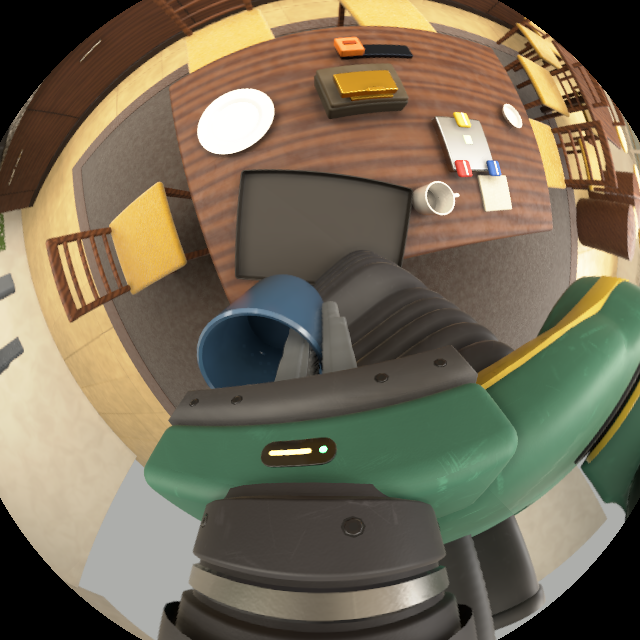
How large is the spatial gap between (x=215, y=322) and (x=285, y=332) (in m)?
0.106

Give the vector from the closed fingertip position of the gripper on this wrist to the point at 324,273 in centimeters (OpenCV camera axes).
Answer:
(1.1, -12.2, 39.5)

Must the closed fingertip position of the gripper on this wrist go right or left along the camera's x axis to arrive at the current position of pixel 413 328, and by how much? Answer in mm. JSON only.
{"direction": "right", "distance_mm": 121}

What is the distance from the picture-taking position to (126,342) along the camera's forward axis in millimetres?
1545

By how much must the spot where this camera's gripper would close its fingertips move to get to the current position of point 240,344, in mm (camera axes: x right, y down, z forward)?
(-72, 24, 2)

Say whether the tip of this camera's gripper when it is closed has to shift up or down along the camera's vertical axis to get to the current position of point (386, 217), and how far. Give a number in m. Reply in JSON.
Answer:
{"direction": "up", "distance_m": 0.270}

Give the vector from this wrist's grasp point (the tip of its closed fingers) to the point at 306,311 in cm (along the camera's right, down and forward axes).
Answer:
(-1.0, -0.3, -4.7)

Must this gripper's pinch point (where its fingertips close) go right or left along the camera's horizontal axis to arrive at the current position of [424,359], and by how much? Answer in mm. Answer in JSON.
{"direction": "right", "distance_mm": 35}

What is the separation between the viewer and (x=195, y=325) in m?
1.476

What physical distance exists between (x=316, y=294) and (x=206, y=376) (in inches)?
4.39

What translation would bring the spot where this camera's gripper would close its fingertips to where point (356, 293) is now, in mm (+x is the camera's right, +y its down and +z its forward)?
(66, -46, 214)

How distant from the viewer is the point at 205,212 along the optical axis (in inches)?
20.37

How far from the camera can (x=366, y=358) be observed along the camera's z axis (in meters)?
0.297

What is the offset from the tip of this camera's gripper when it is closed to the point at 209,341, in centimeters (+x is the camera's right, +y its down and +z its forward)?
(-7.4, 1.7, -5.3)

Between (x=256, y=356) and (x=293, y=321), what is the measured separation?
0.334 feet

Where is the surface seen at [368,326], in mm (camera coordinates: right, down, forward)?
(82, 11, 367)

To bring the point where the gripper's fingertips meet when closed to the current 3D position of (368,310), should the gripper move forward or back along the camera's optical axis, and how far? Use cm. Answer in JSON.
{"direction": "forward", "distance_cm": 20.6}

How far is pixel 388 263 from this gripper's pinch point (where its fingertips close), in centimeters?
26.6

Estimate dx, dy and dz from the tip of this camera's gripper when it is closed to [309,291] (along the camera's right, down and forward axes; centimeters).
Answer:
(-1.0, -2.1, -0.7)

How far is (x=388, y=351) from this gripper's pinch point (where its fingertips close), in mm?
134
